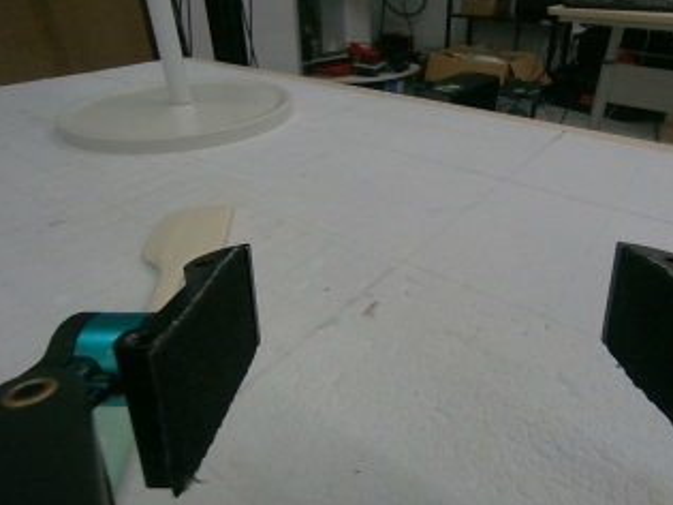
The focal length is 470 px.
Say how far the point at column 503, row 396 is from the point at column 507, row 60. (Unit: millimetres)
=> about 2538 mm
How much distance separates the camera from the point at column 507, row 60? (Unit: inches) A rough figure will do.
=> about 91 in
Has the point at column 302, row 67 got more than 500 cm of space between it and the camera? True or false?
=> false
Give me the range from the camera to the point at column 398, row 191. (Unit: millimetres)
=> about 300 mm
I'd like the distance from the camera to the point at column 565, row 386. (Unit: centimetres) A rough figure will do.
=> about 16 cm
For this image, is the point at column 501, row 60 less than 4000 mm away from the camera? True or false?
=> true
